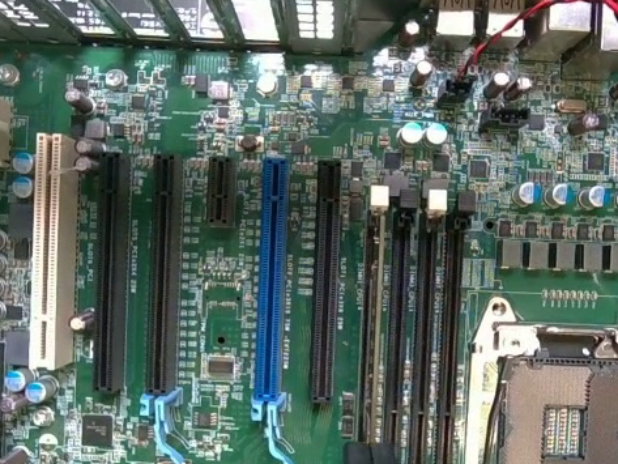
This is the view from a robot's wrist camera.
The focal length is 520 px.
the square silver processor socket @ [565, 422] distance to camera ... 19.2 cm
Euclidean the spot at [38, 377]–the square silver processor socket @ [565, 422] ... 20.8 cm
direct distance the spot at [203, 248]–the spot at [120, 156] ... 4.6 cm
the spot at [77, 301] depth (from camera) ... 20.2 cm
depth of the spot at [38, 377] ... 20.2 cm
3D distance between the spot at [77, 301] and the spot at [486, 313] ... 16.0 cm
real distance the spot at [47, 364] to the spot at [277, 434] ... 8.8 cm
